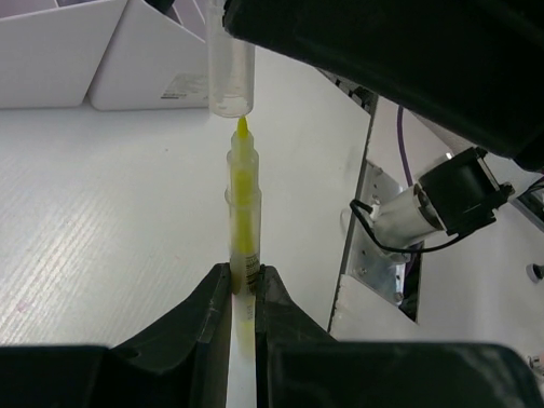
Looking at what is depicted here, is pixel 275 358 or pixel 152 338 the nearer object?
pixel 275 358

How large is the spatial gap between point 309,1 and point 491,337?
66.3 centimetres

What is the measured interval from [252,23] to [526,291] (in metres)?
0.82

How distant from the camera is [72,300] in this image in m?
0.31

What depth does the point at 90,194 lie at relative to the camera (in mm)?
356

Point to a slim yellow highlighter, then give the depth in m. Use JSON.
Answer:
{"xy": [243, 195], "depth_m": 0.111}

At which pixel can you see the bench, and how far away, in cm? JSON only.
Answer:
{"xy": [41, 233], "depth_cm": 31.8}

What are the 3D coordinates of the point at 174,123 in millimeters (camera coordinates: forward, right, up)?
(448, -103, 85)

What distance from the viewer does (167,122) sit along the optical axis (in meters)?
0.44

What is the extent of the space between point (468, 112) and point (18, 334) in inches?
11.96

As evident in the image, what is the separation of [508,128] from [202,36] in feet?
1.18

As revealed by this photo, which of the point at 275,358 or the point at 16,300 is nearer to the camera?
the point at 275,358

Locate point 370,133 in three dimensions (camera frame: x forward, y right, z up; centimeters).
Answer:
(67.2, 15.4, 11.0)

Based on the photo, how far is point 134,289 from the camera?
1.116ft

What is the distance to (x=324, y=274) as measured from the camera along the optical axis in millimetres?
475

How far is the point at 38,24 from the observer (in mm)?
286

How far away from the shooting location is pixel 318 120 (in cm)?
60.8

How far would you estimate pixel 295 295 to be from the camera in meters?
0.44

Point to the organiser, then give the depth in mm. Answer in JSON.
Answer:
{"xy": [19, 60], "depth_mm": 307}

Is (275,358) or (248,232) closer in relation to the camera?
(275,358)

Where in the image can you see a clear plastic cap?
(231, 60)
